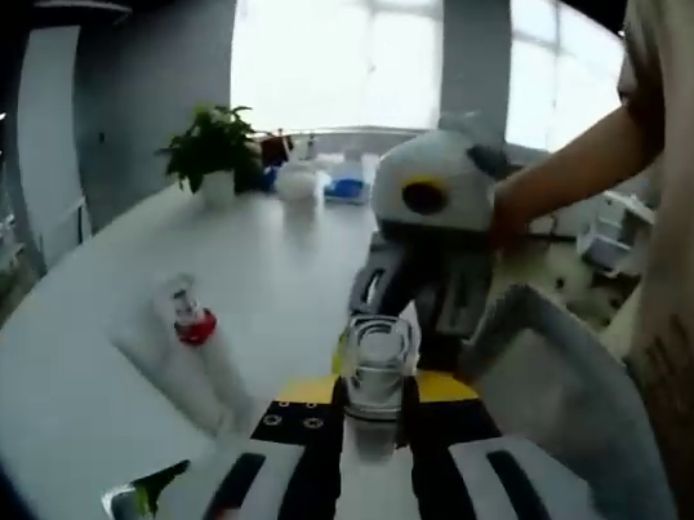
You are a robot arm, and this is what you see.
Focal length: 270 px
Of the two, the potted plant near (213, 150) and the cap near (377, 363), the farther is the potted plant.
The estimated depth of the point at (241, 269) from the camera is 53 cm.
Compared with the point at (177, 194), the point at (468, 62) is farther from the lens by 51 cm.
